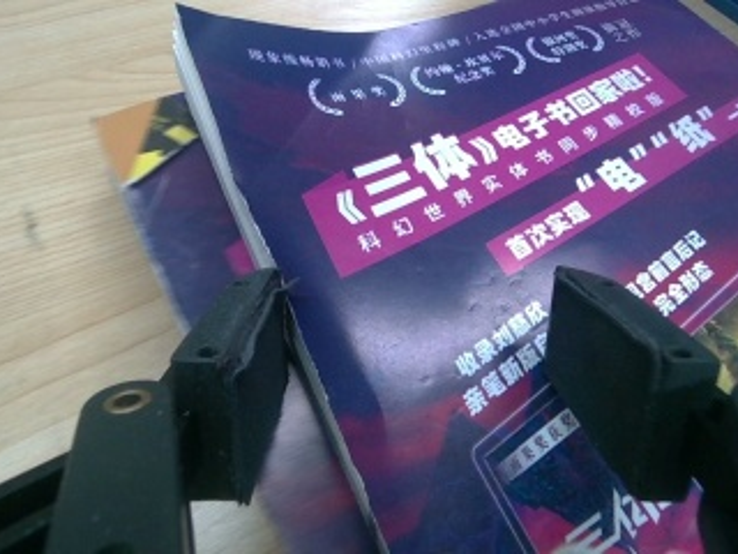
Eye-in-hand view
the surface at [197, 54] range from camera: 12 cm
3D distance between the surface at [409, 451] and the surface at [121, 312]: 10 cm
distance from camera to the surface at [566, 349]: 9 cm
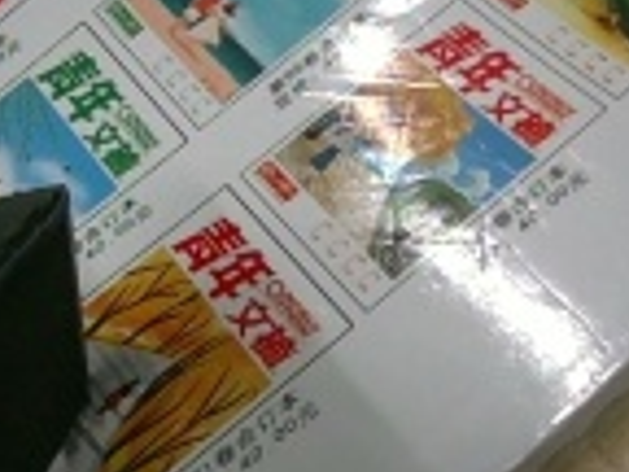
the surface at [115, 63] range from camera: 12 cm
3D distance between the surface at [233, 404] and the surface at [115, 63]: 4 cm
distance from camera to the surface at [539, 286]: 10 cm
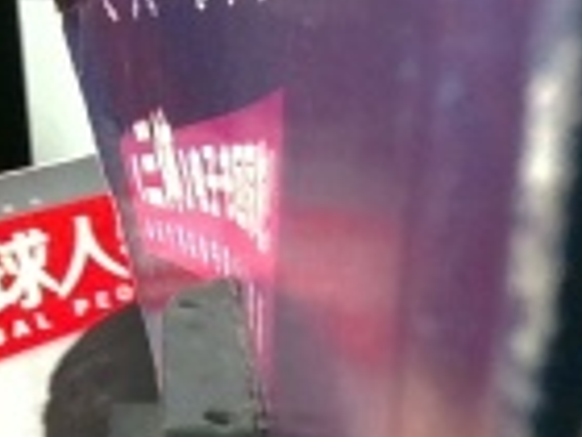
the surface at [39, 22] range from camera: 183 cm
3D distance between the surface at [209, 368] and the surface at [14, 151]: 171 cm
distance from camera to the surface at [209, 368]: 9 cm
